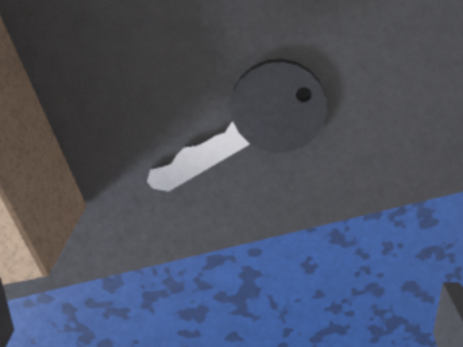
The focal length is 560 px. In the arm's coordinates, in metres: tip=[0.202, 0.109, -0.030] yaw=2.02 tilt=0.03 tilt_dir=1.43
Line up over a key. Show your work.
Key: pixel (254, 120)
Spot straight below the gripper: (236, 199)
Error right in the picture ≈ 0.005 m
Error up in the picture ≈ 0.025 m
Picture right, in the arm's axes = (cos(yaw), sin(yaw)) = (cos(2.02), sin(2.02)) = (-0.434, 0.901)
Picture up, in the arm's axes = (-sin(yaw), cos(yaw)) = (-0.901, -0.434)
Move = error right · picture right + error up · picture up = 0.005 · (-0.434, 0.901) + 0.025 · (-0.901, -0.434) = (-0.025, -0.006) m
Goal = tip + move = (0.202, 0.109) + (-0.025, -0.006) = (0.177, 0.103) m
Distance to move = √((-0.025)² + (-0.006)²) = 0.026 m
Lined up before moving (within 0.02 m)? 0.026 ≥ 0.02, so no
